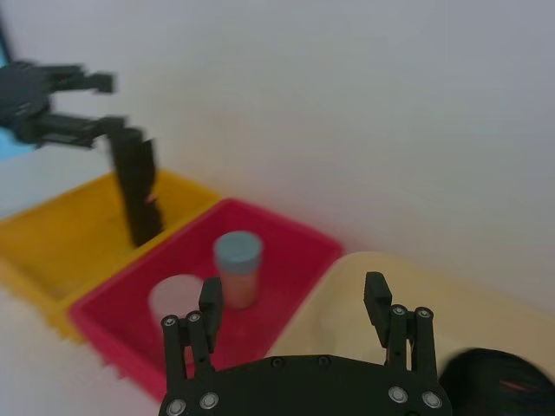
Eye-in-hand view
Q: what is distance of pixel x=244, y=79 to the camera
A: Approximately 16.5 inches.
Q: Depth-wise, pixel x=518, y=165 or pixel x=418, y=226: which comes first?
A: Pixel x=518, y=165.
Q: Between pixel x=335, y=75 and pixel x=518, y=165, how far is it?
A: Approximately 7.6 inches.
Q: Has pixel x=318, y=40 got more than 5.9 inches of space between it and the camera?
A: Yep.
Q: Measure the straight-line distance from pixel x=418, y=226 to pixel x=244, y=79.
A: Approximately 10.7 inches.
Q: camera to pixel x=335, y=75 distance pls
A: Approximately 14.0 inches.
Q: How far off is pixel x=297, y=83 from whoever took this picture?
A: Approximately 15.1 inches.
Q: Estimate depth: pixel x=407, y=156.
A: Approximately 13.9 inches.
